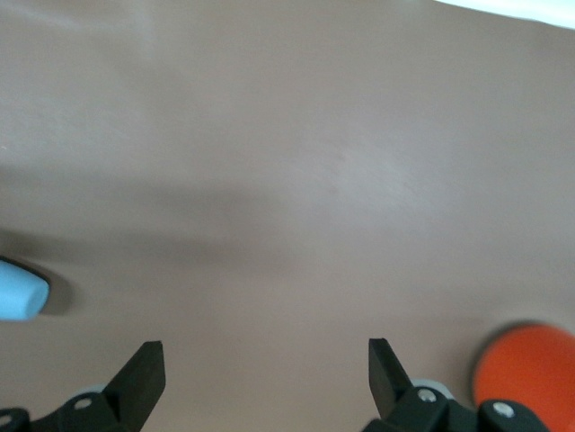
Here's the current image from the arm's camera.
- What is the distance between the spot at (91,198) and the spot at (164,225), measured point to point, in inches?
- Approximately 4.3in
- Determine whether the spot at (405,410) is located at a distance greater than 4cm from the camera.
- Yes
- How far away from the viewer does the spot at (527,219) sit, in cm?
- Approximately 49.9cm
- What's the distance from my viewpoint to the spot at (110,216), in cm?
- Approximately 48.5cm
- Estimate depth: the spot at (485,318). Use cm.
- Approximately 51.2cm
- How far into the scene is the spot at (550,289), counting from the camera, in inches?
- Approximately 20.1in
